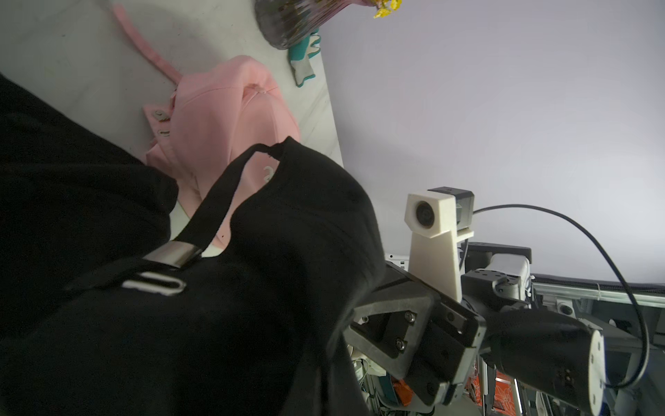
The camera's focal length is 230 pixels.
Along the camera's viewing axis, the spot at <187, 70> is 339 mm out.
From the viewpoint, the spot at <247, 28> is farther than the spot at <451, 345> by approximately 268 mm.
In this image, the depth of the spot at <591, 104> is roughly 518 mm.
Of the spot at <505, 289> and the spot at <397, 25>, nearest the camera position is the spot at <505, 289>.
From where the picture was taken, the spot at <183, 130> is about 275 mm away.
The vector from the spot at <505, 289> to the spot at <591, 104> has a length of 543 mm.
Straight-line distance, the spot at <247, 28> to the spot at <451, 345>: 543 mm.
